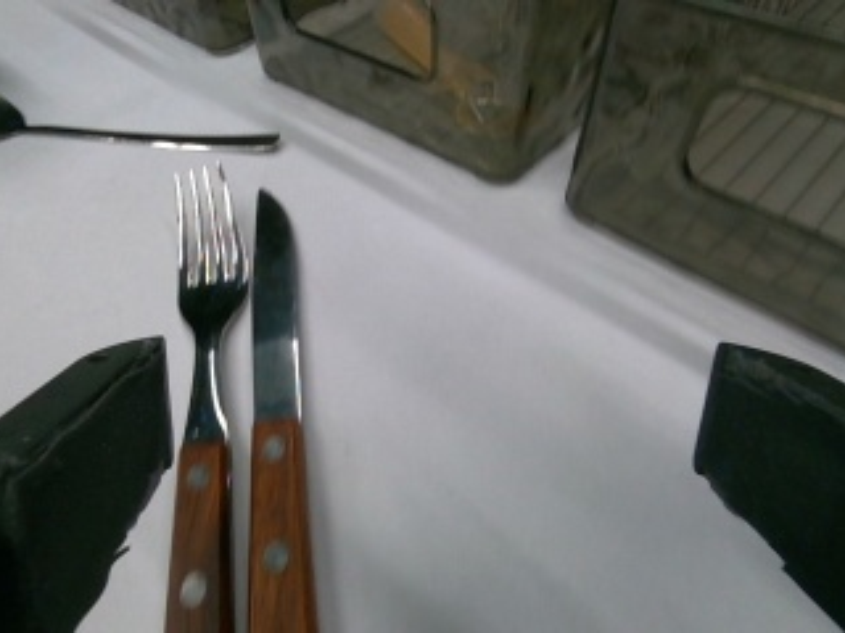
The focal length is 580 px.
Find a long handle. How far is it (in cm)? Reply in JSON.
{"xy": [283, 600], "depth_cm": 12.2}
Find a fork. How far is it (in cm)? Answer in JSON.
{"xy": [212, 270], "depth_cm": 19.9}
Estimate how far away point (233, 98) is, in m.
0.274
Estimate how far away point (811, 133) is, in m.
0.219
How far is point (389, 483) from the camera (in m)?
0.147
